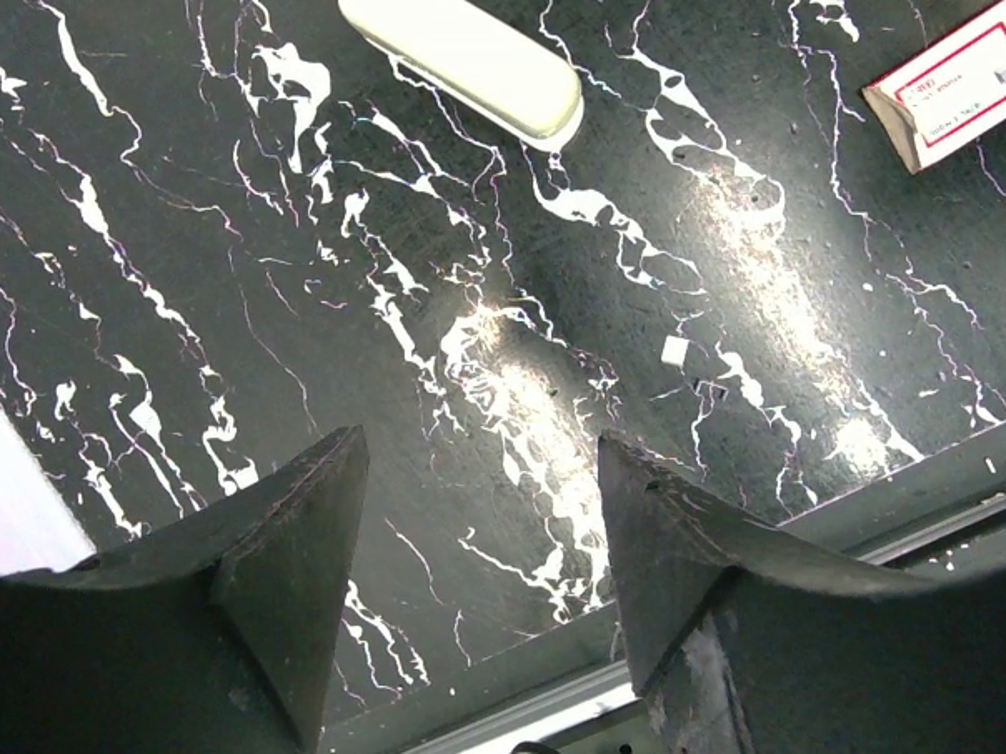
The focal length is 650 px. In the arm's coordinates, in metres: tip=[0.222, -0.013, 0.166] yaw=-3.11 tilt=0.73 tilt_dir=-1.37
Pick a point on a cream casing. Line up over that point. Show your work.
Cream casing: pixel (460, 47)
Going straight down, the gripper lands at: (531, 353)
Offset right in the image ≈ -0.025 m
Offset up in the image ≈ 0.121 m
Image right, in the arm's axes = (cos(yaw), sin(yaw)) = (cos(-3.11), sin(-3.11)) = (-1.000, -0.032)
Image up, in the arm's axes = (-sin(yaw), cos(yaw)) = (0.032, -1.000)
Move = offset right · image right + offset up · image up = -0.025 · (-1.000, -0.032) + 0.121 · (0.032, -1.000) = (0.029, -0.120) m
Target = tip + move = (0.222, -0.013) + (0.029, -0.120) = (0.251, -0.133) m
Distance to move = √(0.029² + (-0.120)²) = 0.123 m
Lined up before moving (within 0.02 m)? 0.123 ≥ 0.02, so no
